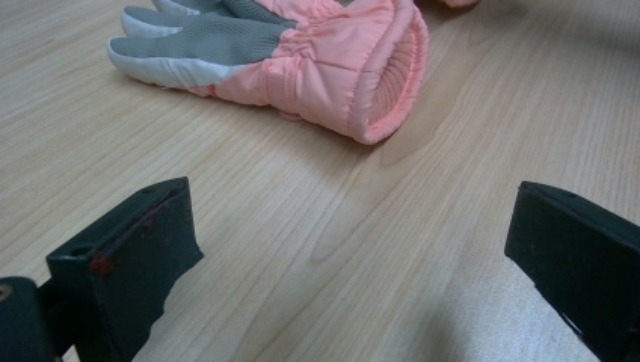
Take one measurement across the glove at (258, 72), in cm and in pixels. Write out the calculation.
Real size ≈ 17.9 cm
Edge pixels: (126, 72), (423, 72)
Size in the image = 423 - 126 = 297 px
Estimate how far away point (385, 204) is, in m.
0.145
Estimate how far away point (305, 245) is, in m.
0.134
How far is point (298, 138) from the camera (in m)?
0.174
